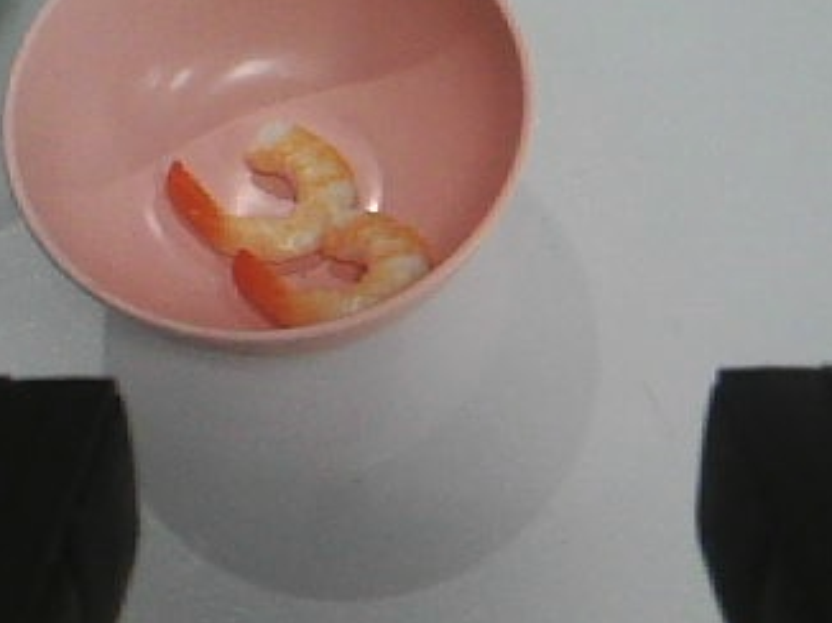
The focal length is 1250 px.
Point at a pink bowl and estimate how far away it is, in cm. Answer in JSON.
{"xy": [241, 14], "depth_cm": 36.9}
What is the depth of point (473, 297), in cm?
35.8
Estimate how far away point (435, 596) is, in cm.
31.7
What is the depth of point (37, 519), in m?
0.092
